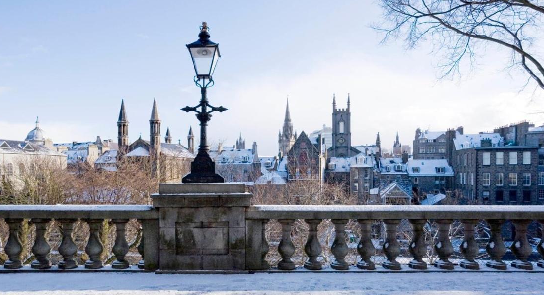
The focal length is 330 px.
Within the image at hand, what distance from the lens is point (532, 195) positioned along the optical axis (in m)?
40.0

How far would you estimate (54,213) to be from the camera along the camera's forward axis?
4284 millimetres

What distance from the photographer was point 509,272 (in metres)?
3.94

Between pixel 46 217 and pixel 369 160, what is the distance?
51.8 meters

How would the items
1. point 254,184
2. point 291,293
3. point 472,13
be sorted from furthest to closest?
point 254,184
point 472,13
point 291,293

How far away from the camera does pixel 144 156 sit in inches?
1572

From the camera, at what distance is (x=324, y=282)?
144 inches

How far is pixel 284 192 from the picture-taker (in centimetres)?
3935

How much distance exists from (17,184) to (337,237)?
3774cm

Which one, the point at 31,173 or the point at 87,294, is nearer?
the point at 87,294

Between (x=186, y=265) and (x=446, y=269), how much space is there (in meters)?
3.23

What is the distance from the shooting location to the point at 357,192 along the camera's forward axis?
163 feet

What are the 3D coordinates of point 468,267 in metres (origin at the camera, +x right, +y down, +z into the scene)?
(2.50, 1.52, 4.09)

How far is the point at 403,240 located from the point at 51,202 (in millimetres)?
22376

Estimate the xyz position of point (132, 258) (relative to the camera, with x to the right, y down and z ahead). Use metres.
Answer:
(-7.21, 5.75, 17.50)

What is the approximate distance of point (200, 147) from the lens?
446cm

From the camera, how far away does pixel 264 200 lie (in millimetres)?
32601

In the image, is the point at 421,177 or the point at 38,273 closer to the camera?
the point at 38,273

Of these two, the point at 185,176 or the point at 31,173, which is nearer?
the point at 185,176

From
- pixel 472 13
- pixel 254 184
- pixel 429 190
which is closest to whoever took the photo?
pixel 472 13

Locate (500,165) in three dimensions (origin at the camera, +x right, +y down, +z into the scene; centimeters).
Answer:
(2986, 244, 4181)

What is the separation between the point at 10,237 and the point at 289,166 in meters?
43.7

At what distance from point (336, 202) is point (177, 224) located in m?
29.8
